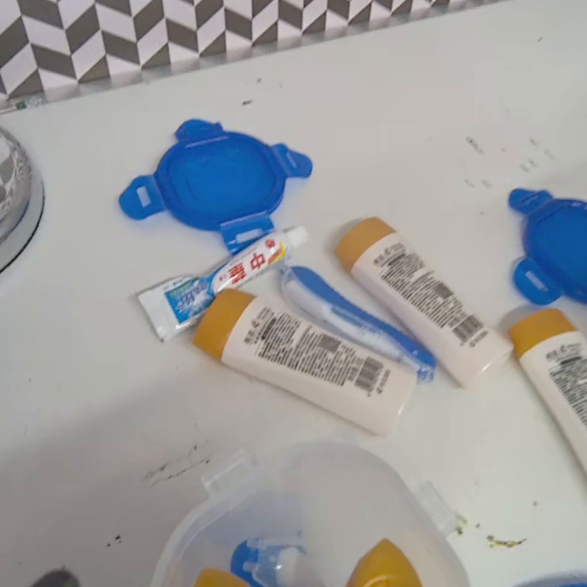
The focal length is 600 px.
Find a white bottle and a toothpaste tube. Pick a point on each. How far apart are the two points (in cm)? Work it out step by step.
White bottle: at (382, 262), depth: about 37.3 cm
Toothpaste tube: at (177, 300), depth: about 35.0 cm
Difference in the image plane: about 12.1 cm
Depth difference = 37.3 - 35.0 = 2.3 cm
Straight-line distance = sqrt(difference in the image plane^2 + depth difference^2) = sqrt(12.1^2 + 2.3^2) = 12.3 cm
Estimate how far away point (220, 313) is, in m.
0.333
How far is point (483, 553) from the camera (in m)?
0.299
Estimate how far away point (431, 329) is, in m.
0.353
